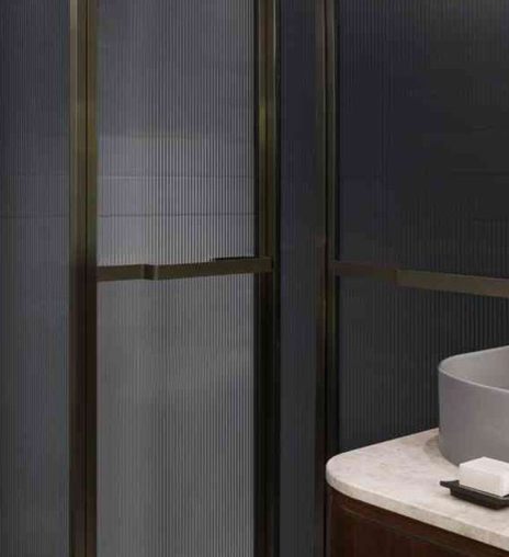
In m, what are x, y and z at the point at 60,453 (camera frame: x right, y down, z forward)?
(-0.55, 0.49, 2.64)

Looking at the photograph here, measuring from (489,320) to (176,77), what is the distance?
3.66 feet

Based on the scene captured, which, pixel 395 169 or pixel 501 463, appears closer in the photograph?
pixel 501 463

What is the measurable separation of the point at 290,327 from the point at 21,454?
907mm

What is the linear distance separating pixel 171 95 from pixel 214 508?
4.13ft

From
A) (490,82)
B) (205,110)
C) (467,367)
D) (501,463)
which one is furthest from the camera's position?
(205,110)

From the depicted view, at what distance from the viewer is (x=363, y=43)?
2.58 meters

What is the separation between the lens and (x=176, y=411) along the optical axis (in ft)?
9.17

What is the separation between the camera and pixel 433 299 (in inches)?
97.2

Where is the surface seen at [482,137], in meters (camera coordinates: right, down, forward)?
(0.56, -0.35, 2.32)

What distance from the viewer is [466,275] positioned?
7.77 ft

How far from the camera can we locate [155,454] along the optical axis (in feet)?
9.05

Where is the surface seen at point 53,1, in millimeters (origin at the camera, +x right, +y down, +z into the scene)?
(-571, -786, 2544)

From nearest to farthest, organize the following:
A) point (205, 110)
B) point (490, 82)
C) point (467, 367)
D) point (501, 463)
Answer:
point (501, 463) → point (467, 367) → point (490, 82) → point (205, 110)

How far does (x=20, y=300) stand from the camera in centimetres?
279

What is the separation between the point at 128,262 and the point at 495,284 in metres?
0.99

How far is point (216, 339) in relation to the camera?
286 centimetres

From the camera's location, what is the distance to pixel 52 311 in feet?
8.67

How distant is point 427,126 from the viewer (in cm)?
243

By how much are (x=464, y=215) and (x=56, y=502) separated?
4.53 ft

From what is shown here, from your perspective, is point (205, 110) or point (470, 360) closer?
point (470, 360)

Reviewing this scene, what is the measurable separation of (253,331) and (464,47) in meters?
1.10

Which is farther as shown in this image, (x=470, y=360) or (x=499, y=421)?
(x=470, y=360)
